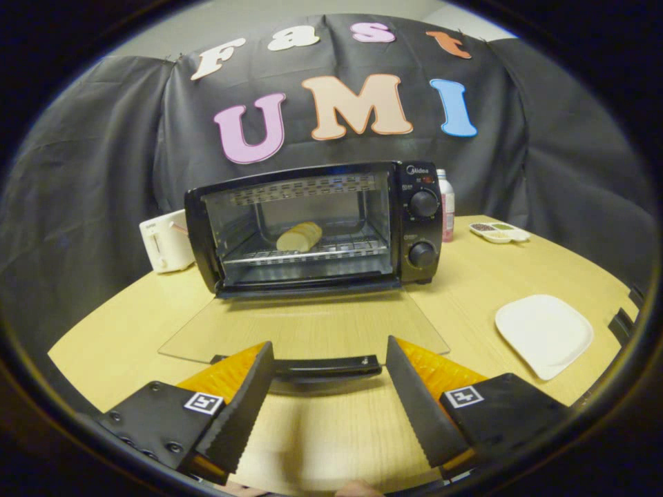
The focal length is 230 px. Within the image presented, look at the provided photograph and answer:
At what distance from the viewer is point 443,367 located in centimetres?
9.3

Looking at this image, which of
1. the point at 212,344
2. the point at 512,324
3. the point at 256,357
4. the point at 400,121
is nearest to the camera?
the point at 256,357

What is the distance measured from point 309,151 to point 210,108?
0.512m

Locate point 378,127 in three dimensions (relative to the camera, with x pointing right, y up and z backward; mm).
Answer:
(156, 463, -638)

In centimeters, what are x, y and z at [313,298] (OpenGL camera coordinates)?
(-2.6, -8.6, -32.9)

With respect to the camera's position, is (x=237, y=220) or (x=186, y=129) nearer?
(x=237, y=220)

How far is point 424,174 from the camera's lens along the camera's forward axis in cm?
25.5

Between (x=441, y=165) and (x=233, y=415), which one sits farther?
(x=441, y=165)

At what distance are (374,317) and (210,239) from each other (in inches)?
10.30

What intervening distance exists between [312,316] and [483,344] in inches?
8.72

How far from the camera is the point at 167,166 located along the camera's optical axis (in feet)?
2.429

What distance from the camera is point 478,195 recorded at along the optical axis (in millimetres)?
723

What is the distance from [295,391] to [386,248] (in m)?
0.235

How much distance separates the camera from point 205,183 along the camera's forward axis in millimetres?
777

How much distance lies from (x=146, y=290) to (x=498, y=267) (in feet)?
2.610

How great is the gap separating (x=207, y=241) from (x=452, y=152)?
0.808 meters

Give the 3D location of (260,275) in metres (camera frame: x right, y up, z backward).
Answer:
(-0.110, -0.048, -0.335)

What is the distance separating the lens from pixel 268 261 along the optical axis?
0.331 metres

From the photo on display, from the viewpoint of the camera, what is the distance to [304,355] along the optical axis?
0.714 ft

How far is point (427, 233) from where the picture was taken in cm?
28.3

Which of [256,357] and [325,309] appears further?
[325,309]

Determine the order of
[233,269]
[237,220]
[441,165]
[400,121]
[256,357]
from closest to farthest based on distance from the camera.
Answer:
[256,357]
[233,269]
[237,220]
[400,121]
[441,165]

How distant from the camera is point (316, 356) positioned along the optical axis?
215mm
